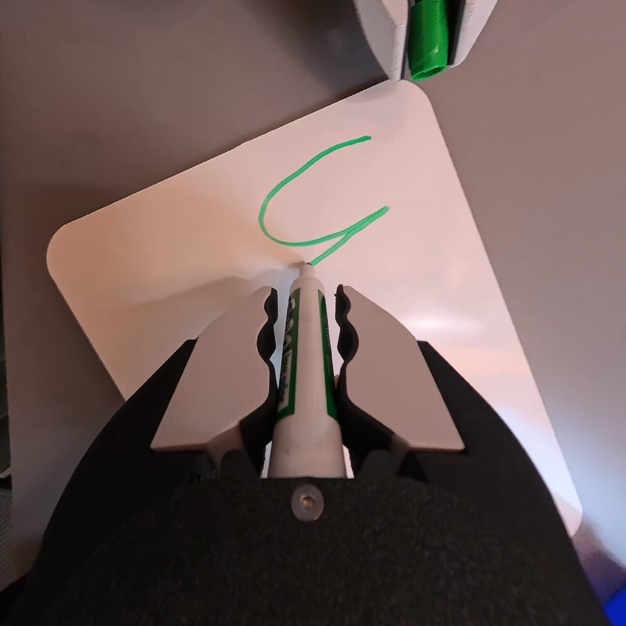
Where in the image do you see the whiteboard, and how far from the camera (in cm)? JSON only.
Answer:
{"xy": [156, 264], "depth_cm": 15.2}

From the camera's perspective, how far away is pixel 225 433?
65mm

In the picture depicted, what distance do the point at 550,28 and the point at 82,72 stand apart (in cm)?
26.3

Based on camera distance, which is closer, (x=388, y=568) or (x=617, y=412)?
(x=388, y=568)

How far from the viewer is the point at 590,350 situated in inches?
7.41

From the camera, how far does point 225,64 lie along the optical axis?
145 mm

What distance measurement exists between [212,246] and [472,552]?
0.512ft

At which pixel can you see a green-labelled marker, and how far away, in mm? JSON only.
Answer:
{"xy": [304, 389], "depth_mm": 75}

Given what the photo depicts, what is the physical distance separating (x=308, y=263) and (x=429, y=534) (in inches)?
5.24

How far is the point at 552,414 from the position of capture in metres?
0.190

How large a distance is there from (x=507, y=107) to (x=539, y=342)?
5.75 inches

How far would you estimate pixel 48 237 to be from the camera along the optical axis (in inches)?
5.71

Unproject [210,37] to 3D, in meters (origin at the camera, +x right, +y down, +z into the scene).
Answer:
(-0.055, -0.147, 0.143)

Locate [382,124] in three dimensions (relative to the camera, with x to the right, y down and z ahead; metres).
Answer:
(0.039, -0.108, 0.157)

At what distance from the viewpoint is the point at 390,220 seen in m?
0.163

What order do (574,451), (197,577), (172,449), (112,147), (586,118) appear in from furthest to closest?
(574,451)
(586,118)
(112,147)
(172,449)
(197,577)

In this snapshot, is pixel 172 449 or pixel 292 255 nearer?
pixel 172 449

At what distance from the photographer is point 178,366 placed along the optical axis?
83 millimetres

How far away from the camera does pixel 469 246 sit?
6.72 inches
